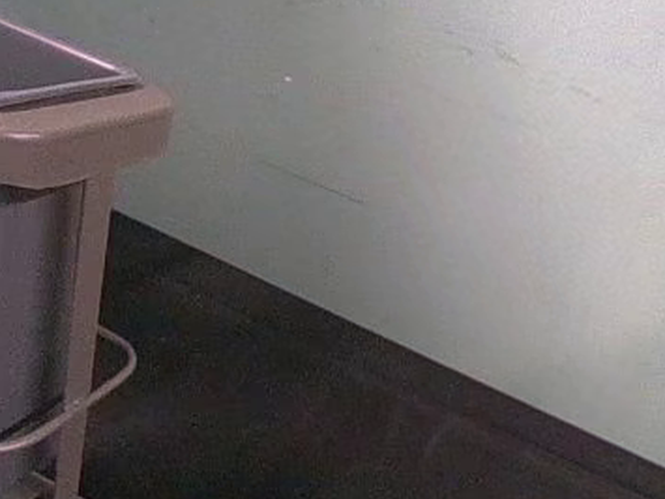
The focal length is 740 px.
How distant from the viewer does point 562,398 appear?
72.4cm

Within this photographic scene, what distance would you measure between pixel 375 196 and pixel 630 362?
295 mm

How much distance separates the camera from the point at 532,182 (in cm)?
66.4

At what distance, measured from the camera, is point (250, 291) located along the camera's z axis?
0.440 meters

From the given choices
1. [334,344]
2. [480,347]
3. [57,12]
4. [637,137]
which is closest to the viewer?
[334,344]

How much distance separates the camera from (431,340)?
2.499 feet

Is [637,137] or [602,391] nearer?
[637,137]

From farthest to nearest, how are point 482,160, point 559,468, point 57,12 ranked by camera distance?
point 57,12 > point 482,160 > point 559,468

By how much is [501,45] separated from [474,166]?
110 millimetres

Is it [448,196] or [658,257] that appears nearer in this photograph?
[658,257]

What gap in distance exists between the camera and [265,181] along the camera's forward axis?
0.775m

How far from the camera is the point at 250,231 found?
803 millimetres

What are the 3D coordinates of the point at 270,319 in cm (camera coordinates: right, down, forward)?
(-3.3, 3.9, 40.7)

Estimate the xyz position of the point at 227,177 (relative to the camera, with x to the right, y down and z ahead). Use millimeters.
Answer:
(-108, -75, 792)

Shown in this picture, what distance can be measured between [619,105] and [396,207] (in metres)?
0.228

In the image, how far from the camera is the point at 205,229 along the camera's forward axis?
0.825 meters

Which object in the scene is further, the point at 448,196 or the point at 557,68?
the point at 448,196

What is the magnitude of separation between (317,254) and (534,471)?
446 millimetres

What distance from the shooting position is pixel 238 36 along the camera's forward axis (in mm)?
734

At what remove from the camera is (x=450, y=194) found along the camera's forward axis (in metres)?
0.700

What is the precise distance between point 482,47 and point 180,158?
34.3cm

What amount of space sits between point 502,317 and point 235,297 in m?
0.371

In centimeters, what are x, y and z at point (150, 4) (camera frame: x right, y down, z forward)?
(-17.9, -24.3, 76.1)
